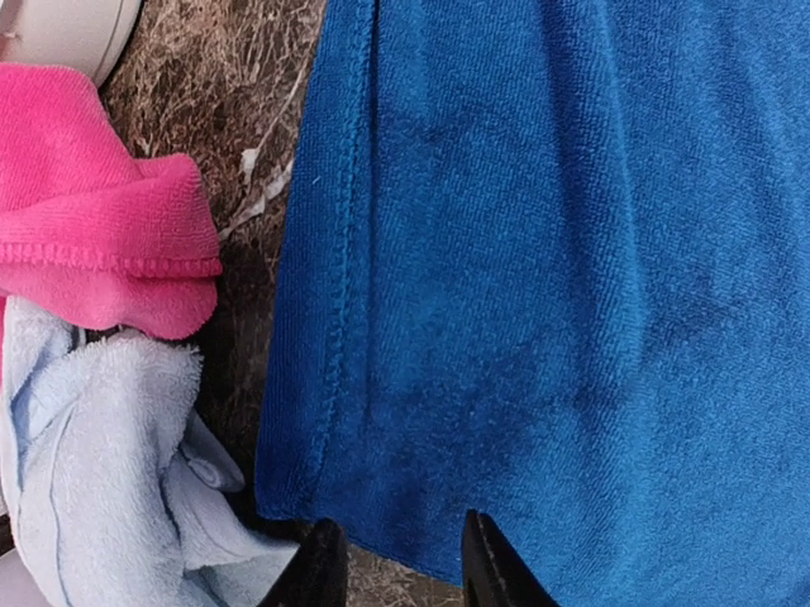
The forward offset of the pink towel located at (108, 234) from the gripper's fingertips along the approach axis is 2.8 cm.
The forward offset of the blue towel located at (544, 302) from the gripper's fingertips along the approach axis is 3.8 cm.
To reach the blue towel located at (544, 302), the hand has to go right.
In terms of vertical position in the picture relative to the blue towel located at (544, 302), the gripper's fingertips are further down.
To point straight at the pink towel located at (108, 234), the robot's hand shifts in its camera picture up.
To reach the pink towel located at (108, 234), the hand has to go left.
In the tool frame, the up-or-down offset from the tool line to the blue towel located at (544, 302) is 4.3 cm up.
